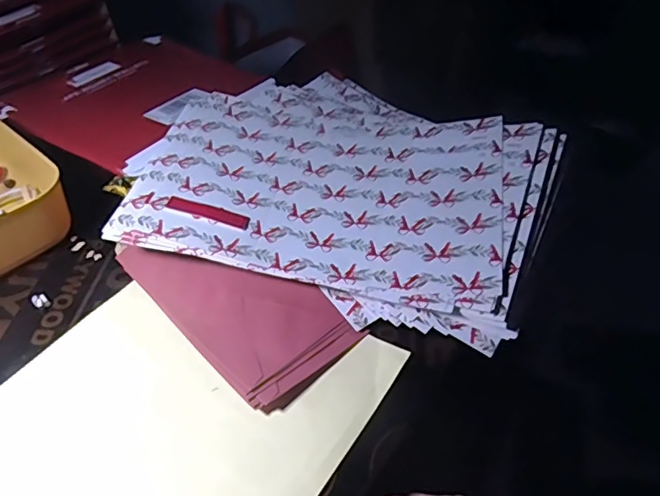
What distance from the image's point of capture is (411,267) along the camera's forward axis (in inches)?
14.48

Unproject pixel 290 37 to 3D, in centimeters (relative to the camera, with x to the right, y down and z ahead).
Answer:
(-9.6, -51.5, 128.3)

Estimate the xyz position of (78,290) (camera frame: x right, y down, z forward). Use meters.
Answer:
(-0.196, 0.033, 0.408)

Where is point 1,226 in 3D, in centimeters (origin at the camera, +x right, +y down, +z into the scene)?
(-24.4, -1.6, 38.9)

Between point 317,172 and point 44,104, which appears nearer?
point 317,172

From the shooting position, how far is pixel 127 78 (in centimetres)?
59.1

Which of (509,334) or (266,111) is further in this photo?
(266,111)

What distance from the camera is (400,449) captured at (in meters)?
0.62

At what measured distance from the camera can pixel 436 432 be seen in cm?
64.2

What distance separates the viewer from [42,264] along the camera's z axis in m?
0.43

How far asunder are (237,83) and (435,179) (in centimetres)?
27.3

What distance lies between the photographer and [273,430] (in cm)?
32.0

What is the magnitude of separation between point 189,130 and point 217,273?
141mm

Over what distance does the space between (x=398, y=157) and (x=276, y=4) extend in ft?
3.17

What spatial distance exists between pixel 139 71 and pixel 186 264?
319 mm

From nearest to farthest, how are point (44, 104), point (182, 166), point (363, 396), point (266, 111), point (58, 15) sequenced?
point (363, 396) → point (182, 166) → point (266, 111) → point (44, 104) → point (58, 15)

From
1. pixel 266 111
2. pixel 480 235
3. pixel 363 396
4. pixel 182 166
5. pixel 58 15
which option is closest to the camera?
pixel 363 396

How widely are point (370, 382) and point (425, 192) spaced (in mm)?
156

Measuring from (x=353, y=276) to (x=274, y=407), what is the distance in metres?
0.10

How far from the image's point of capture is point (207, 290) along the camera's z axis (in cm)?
38.4

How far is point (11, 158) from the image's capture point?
510mm

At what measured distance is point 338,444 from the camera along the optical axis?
31.4cm

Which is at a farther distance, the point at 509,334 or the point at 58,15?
the point at 58,15
